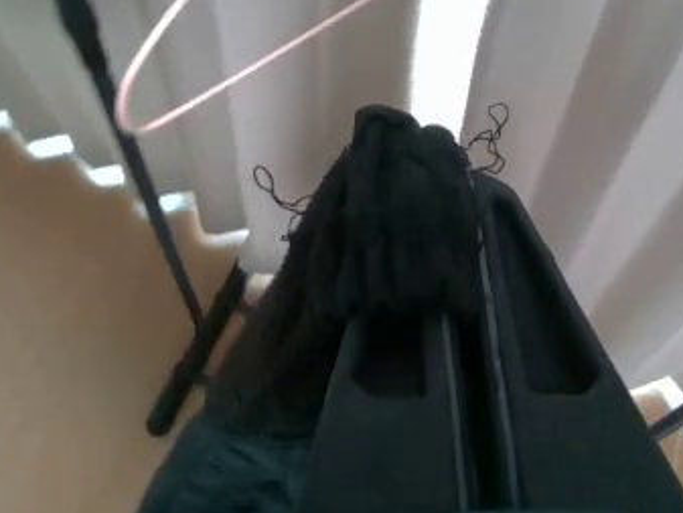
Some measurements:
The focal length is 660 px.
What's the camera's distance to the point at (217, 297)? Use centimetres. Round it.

139

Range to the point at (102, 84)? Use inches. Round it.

29

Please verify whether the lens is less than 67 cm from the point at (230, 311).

nope

